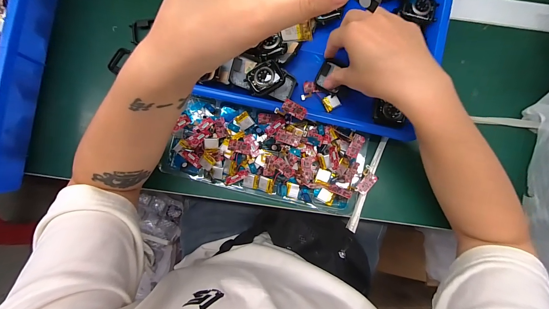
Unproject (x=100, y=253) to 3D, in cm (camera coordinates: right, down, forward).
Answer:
(-14.9, 8.5, 21.6)

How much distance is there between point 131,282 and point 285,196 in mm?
187

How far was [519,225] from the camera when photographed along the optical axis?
263mm

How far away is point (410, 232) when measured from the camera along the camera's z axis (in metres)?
0.733

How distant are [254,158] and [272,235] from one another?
0.670 ft

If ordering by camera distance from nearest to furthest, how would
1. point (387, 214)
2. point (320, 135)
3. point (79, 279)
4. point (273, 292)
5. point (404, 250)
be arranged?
point (79, 279) < point (273, 292) < point (320, 135) < point (387, 214) < point (404, 250)

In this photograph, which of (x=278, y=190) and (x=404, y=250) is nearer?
(x=278, y=190)

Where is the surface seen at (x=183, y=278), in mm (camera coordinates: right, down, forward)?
(-111, 150, 307)

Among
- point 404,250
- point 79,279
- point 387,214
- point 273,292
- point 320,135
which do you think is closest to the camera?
point 79,279

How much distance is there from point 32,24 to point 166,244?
707mm

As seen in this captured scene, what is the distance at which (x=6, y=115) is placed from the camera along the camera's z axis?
0.985 feet

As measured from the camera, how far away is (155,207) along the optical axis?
2.760 feet

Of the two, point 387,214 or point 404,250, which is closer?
point 387,214

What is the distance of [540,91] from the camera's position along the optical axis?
33.0 cm

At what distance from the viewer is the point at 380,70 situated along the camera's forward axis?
0.768 ft

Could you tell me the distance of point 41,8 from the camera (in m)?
0.324

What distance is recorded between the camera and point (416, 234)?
72.8cm

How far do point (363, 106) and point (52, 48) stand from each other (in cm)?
43.9

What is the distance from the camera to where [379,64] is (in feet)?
0.766

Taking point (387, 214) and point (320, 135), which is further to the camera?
point (387, 214)

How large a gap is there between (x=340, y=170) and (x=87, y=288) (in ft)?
0.910

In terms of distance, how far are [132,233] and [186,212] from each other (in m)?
0.290

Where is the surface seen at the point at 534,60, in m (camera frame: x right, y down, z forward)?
(0.342, -0.124, 0.332)
